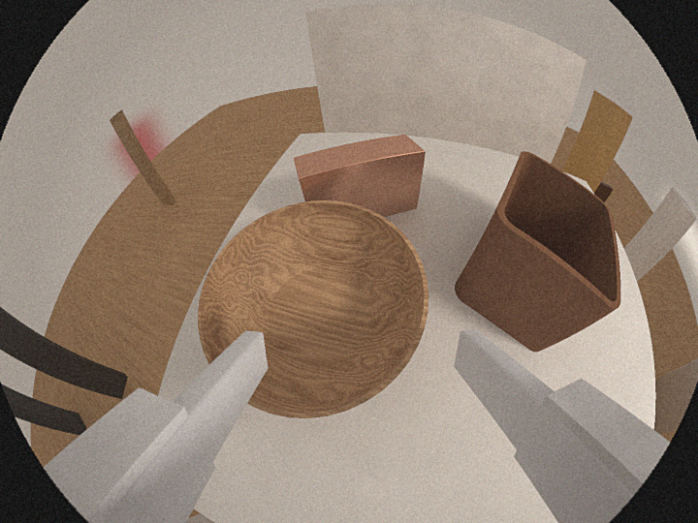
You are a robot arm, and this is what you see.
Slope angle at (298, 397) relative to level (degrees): 54
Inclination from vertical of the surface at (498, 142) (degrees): 0
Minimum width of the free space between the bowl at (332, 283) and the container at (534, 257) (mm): 50
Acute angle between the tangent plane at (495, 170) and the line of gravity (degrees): 90
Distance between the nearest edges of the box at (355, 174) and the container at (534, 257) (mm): 93
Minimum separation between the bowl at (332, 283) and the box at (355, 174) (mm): 9
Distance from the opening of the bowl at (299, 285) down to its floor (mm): 57
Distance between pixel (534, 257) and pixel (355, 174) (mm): 179
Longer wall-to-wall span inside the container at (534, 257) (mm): 144
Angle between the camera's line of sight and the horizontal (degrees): 56
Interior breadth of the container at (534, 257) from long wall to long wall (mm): 120
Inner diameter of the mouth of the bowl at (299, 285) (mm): 180
